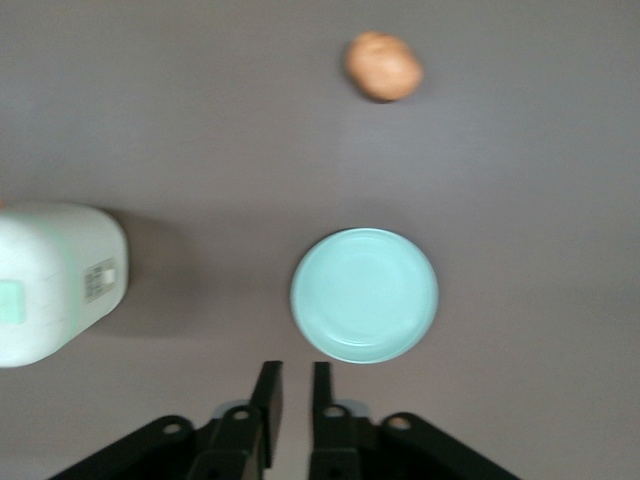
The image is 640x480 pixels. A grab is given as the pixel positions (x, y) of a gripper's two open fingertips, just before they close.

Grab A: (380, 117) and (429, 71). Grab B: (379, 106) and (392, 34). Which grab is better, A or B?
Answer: B

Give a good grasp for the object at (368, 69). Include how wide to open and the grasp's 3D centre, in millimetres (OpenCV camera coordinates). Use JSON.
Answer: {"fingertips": [[357, 93], [407, 44]], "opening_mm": 88, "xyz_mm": [74, -222, 495]}

